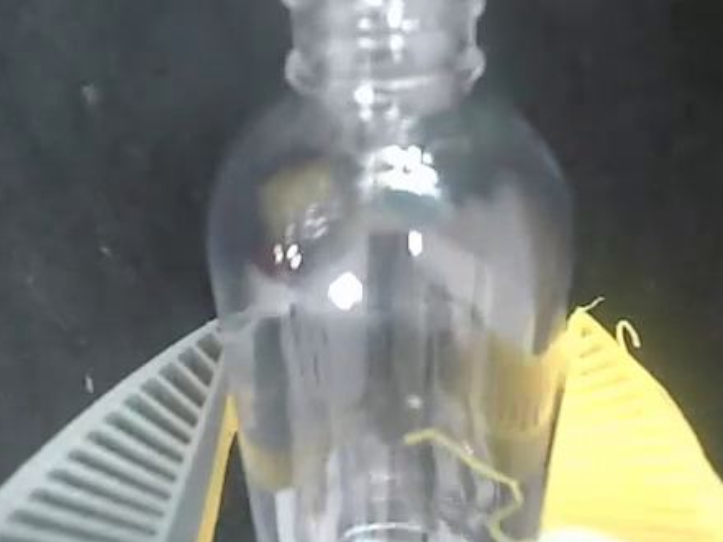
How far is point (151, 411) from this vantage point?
0.101m

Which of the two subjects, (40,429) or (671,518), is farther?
(40,429)

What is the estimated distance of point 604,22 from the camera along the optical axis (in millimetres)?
94

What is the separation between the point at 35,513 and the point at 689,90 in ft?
0.313

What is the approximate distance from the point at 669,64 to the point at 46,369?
102 mm

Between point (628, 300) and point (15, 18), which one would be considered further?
point (628, 300)

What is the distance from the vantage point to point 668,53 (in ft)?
0.317

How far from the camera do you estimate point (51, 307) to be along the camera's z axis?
4.39 inches

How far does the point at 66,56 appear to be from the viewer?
0.090m

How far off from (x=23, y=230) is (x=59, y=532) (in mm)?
43

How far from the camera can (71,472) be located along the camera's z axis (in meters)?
0.089

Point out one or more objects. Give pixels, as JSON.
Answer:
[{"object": "uncapped bottle", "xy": [389, 202]}]

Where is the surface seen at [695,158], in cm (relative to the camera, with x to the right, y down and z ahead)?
(4.6, -1.6, 10.4)

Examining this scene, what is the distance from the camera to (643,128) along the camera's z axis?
10.2cm

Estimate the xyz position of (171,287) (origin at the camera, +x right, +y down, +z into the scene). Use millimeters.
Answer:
(-29, 2, 111)

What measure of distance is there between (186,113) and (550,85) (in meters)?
0.048

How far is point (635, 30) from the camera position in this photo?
95mm
